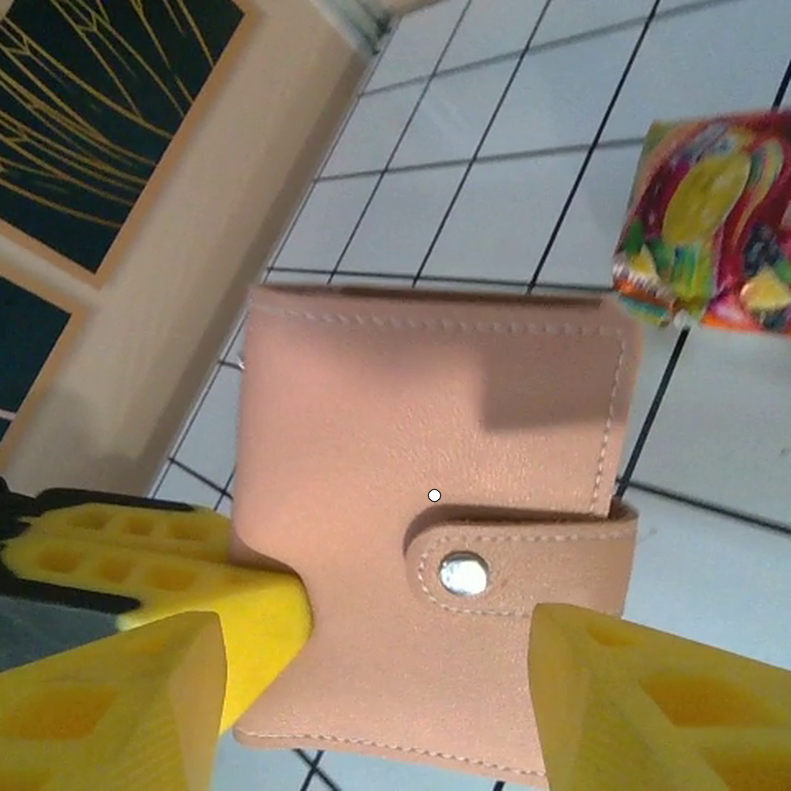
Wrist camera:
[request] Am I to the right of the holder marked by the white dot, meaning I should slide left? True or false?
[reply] false
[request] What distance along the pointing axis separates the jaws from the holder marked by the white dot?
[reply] 1.5 inches
